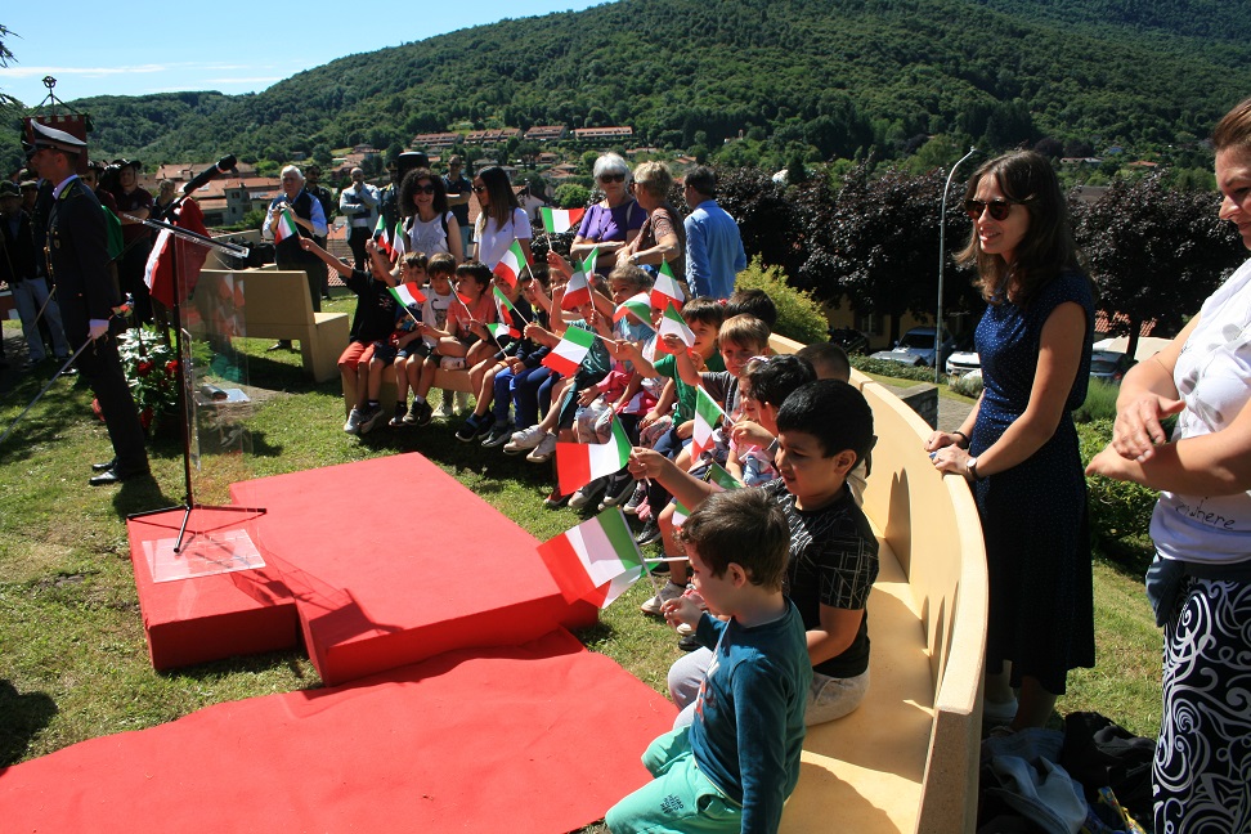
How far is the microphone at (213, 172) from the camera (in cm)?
489.1
